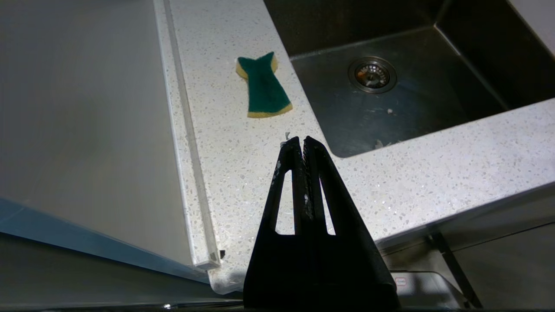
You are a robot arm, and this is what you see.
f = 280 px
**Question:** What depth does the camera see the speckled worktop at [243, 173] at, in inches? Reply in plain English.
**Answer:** 12.6 inches.

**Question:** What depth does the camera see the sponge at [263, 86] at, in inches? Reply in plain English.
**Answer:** 14.5 inches.

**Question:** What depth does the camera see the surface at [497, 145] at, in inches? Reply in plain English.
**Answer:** 13.0 inches.

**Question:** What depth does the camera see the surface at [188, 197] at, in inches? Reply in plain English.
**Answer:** 11.8 inches.

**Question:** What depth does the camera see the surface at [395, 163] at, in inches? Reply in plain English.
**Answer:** 12.7 inches.

